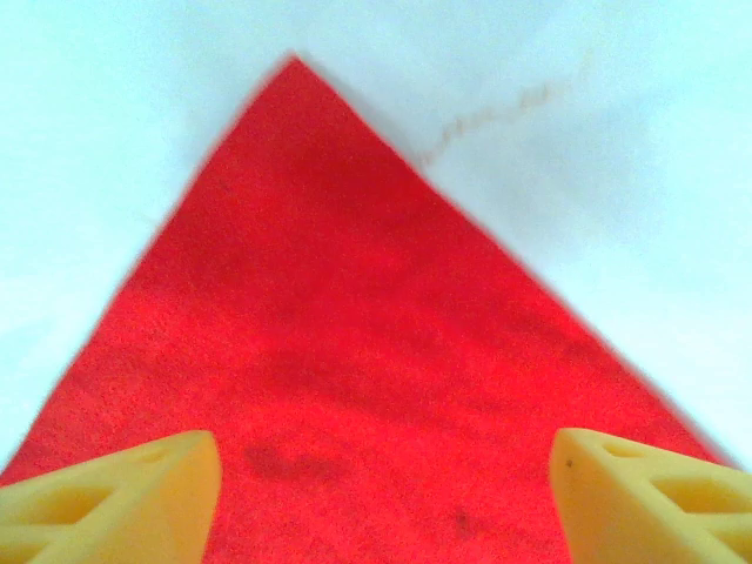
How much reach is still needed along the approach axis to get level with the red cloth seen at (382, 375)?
approx. 4.1 cm

